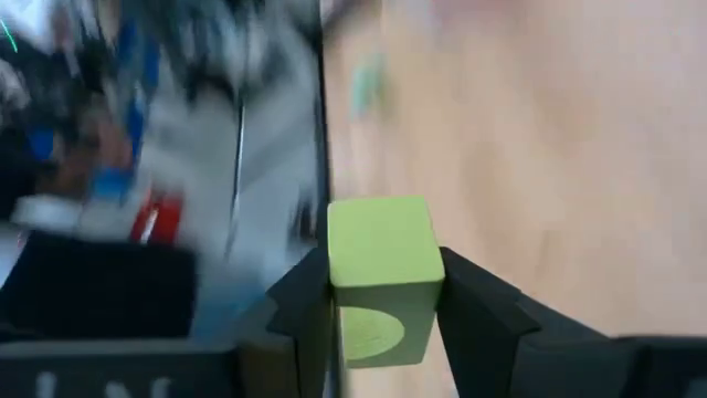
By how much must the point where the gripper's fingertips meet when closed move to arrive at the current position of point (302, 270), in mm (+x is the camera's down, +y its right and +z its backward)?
(-1, -22, 26)

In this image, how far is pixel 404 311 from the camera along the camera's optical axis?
0.319 ft

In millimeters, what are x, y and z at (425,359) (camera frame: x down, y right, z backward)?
(158, 71, -341)

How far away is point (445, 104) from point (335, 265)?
393 millimetres

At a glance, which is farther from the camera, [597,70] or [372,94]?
[372,94]

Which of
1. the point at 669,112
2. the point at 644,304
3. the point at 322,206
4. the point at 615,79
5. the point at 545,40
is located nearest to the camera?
the point at 644,304

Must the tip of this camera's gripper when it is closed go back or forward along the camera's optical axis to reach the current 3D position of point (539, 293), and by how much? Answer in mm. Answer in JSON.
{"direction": "forward", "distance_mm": 186}

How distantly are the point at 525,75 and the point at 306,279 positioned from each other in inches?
15.26

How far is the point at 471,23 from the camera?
460 mm

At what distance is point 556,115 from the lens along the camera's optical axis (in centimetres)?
34.0

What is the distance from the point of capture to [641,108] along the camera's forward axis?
11.49 inches

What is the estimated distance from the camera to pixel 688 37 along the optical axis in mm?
287

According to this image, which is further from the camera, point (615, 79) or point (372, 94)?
point (372, 94)

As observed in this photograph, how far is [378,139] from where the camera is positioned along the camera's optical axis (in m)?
0.507

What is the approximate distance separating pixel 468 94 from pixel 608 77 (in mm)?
140

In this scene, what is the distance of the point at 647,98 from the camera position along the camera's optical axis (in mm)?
291

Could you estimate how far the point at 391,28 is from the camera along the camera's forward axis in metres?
0.579

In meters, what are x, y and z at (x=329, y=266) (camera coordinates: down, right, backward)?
(0.017, -0.006, -0.088)

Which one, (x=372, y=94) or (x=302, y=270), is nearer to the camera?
(x=302, y=270)

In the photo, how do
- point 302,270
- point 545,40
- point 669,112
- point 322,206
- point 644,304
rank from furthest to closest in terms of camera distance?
point 322,206
point 545,40
point 669,112
point 644,304
point 302,270

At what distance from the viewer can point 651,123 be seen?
11.16 inches

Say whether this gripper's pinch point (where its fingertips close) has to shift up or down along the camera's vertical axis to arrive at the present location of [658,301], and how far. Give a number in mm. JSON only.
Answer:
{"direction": "down", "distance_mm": 54}

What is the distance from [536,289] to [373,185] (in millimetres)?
240

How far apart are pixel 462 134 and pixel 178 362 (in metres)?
0.410

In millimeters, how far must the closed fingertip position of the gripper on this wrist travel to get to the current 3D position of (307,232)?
399

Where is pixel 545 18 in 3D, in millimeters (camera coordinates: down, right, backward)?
(-194, 211, -385)

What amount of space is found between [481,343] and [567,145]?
31.4 cm
